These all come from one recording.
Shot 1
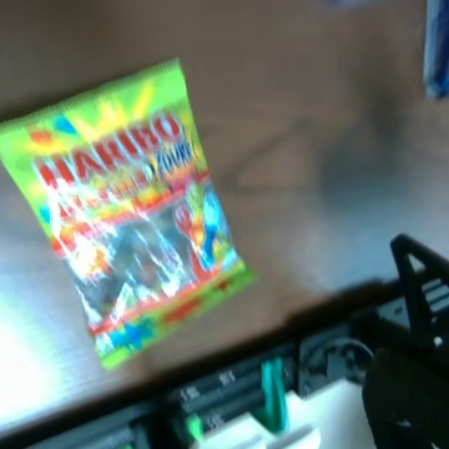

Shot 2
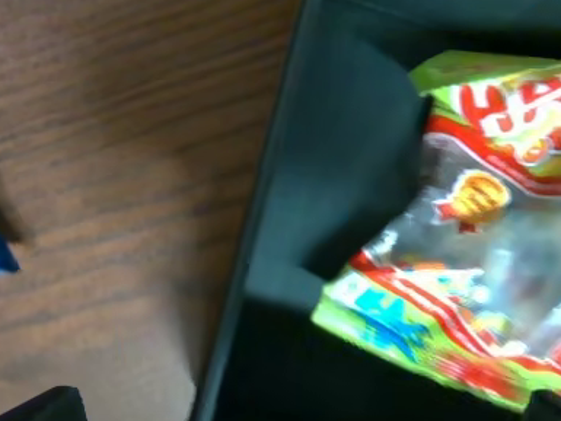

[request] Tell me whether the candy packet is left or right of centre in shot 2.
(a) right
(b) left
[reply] (a) right
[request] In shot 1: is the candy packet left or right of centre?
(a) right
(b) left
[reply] (b) left
